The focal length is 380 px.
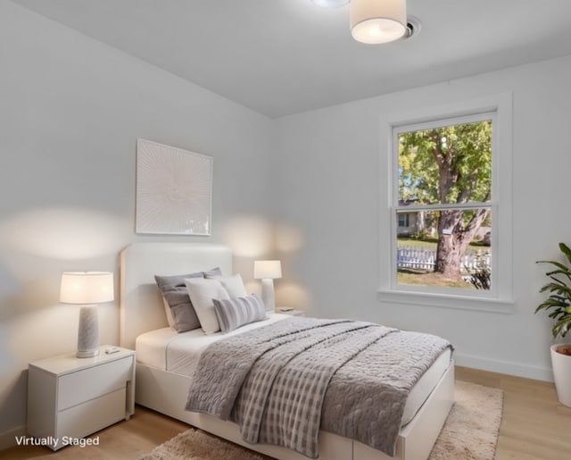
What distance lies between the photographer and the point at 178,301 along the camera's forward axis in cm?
300

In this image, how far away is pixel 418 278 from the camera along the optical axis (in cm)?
394

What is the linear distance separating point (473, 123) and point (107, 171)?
3.31m

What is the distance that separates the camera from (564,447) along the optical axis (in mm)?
2236

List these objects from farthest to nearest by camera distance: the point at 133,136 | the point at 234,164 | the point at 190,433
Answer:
1. the point at 234,164
2. the point at 133,136
3. the point at 190,433

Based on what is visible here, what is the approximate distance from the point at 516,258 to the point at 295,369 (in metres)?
2.41

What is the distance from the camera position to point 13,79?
243cm

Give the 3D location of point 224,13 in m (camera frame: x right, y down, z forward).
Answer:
(-0.41, -1.45, 2.56)

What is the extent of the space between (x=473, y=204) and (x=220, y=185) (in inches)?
98.6

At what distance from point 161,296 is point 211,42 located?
81.9 inches

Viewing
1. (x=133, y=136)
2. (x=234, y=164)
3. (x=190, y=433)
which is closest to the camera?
(x=190, y=433)

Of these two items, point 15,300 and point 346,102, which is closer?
point 15,300

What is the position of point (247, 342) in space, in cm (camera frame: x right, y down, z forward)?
(-24, 73, 246)

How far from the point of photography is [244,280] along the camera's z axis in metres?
4.29

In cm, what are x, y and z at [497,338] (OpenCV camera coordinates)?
(190, 97, 343)

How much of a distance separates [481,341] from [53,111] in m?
3.96

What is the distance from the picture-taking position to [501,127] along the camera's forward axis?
3.42 m

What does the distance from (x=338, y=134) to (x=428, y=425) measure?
3.10 m

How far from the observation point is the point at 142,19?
263cm

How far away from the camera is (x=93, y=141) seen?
2854 mm

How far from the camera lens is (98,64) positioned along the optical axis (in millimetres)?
2902

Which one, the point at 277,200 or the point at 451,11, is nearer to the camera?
the point at 451,11

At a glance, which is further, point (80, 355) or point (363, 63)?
point (363, 63)
